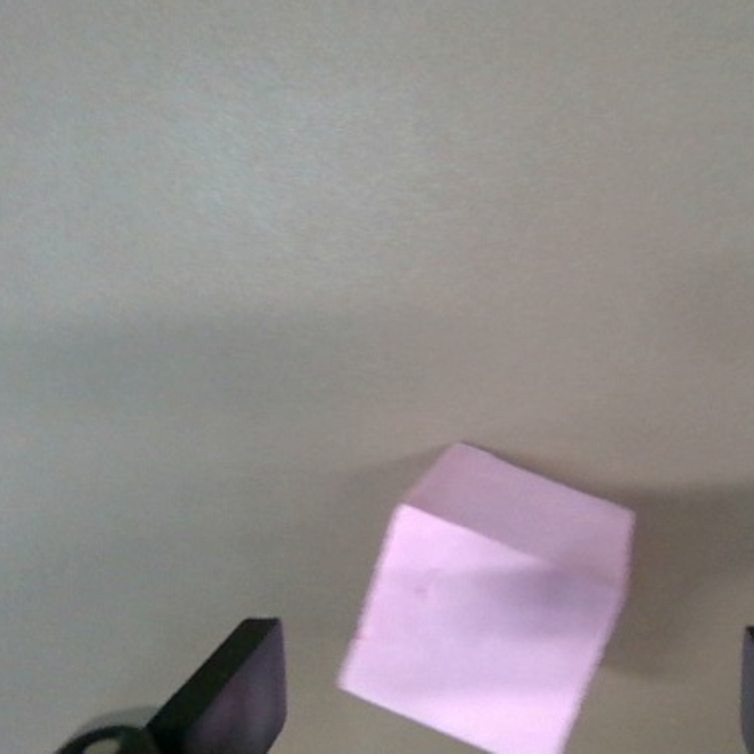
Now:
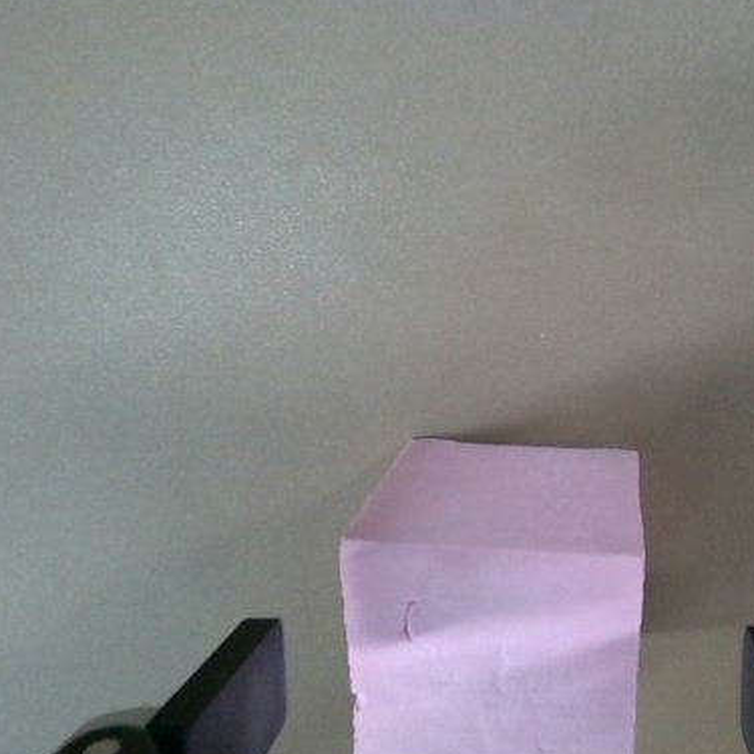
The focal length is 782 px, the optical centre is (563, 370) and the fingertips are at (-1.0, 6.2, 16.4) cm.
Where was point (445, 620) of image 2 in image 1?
[455, 591]
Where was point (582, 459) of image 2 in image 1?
[590, 504]
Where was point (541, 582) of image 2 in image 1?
[538, 586]
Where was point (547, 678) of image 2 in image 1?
[515, 662]
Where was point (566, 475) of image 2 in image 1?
[575, 512]
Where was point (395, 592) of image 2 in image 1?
[424, 557]
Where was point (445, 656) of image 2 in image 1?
[445, 620]
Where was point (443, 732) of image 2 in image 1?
[418, 679]
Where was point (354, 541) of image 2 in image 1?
[408, 508]
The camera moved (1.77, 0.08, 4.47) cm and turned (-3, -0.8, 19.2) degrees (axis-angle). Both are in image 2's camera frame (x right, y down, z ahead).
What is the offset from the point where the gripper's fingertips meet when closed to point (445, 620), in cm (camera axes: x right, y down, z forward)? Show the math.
In image 1: (455, 591)
Lens distortion: small
Corrected for the turn = (455, 591) rotated by (3, 0.8, -19.2) degrees = (538, 569)
Disparity in x = 538 − 445 = 93 px
Pixels from centre = 538 − 563 = -25 px
Depth = (focal length × move right − pixels from centre × move ahead) ÷ disparity = (782 × 1.77 − (-25) × 4.47) ÷ 93 = (1384.14 − (-111.75)) ÷ 93 = 1495.89 ÷ 93 = 16.1 cm
Right of the camera = (x − centre x) × depth ÷ focal length = (445 − 563) × 16.1 ÷ 782 = -2.4 cm
Down from the camera = (y − centre y) × depth ÷ focal length = (620 − 370) × 16.1 ÷ 782 = 5.1 cm
Offset = (right, down, depth) − fingertips = (-2.4, 5.1, 16.1) − (-1.0, 6.2, 16.4) = (-1.4, -1.1, -0.3) cm
Would closing now pinch that exact spot? maybe
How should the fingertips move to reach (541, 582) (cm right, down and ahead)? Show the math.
In image 1: (538, 586)
Lens distortion: small
Corrected for the turn = (538, 586) rotated by (3, 0.8, -19.2) degrees = (614, 538)
Disparity in x = 614 − 541 = 73 px
Pixels from centre = 614 − 563 = 51 px
Depth = (focal length × move right − pixels from centre × move ahead) ÷ disparity = (782 × 1.77 − 51 × 4.47) ÷ 73 = (1384.14 − 227.97) ÷ 73 = 1156.17 ÷ 73 = 15.8 cm
Right of the camera = (x − centre x) × depth ÷ focal length = (541 − 563) × 15.8 ÷ 782 = -0.4 cm
Down from the camera = (y − centre y) × depth ÷ focal length = (582 − 370) × 15.8 ÷ 782 = 4.3 cm
Offset = (right, down, depth) − fingertips = (-0.4, 4.3, 15.8) − (-1.0, 6.2, 16.4) = (0.6, -1.9, -0.6) cm
Would closing now pinch that exact spot? no
